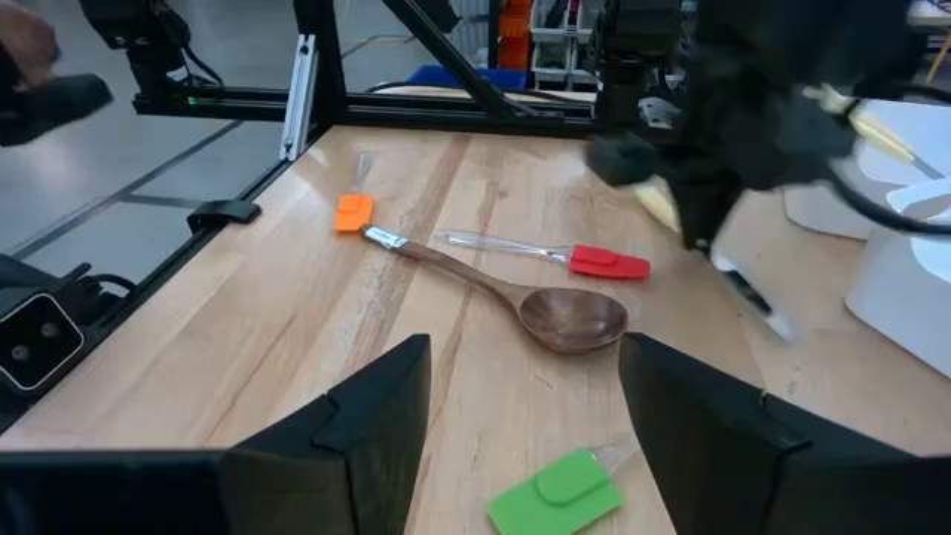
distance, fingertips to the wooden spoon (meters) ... 0.204
